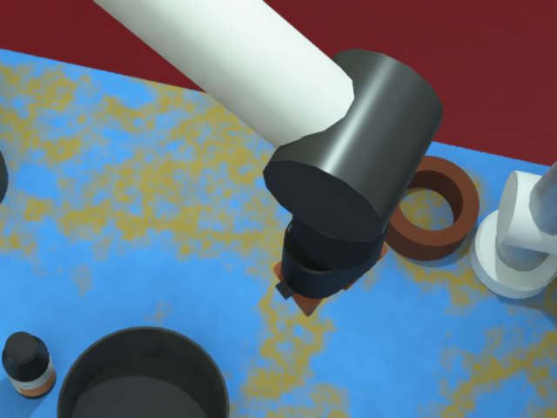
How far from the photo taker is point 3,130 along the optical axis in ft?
4.216

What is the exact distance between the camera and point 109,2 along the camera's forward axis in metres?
0.657

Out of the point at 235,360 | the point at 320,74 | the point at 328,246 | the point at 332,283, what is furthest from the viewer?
the point at 235,360

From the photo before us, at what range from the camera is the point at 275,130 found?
692 millimetres

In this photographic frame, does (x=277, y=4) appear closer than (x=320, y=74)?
No

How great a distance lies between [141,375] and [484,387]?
38.1 centimetres

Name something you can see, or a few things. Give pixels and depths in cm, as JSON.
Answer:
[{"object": "bottle", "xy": [29, 365], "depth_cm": 107.1}]

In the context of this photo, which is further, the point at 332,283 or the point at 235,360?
the point at 235,360

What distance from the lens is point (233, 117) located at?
1.319 meters

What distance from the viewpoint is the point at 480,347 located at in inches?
48.40

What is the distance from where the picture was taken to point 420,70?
8.051 feet

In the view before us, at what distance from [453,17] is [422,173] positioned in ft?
4.388

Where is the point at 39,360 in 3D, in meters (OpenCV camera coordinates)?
(-0.238, 0.152, 1.080)

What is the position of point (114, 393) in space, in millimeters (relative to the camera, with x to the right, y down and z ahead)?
(-177, 198, 1167)

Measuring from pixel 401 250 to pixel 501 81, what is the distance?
1305 mm

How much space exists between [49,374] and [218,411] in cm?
18.5

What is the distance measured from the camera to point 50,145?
128.2cm

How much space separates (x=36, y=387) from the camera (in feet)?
3.678
